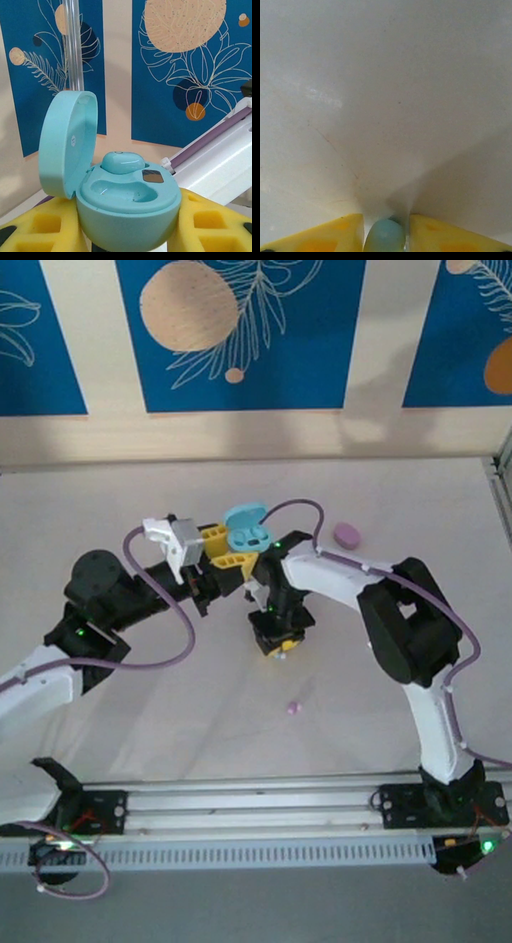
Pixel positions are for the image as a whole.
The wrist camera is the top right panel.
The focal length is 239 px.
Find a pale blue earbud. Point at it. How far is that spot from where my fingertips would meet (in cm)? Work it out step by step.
Where the fingertips would meet: at (386, 225), depth ≈ 9.4 cm
Pale blue earbud: at (384, 244), depth ≈ 8.3 cm
Ahead = object depth - fingertip depth = 8.3 - 9.4 = -1.1 cm
Right of the fingertips ≈ -0.1 cm
Down from the fingertips ≈ 0.3 cm
Straight-line distance = √(ahead² + right² + down²) = √((-1.1)² + (-0.1)² + 0.3²) = 1.1 cm
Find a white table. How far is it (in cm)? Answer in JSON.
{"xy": [372, 85], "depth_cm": 6.3}
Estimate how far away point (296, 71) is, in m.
0.06
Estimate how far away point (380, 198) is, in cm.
8.6
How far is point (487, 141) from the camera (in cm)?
6.6
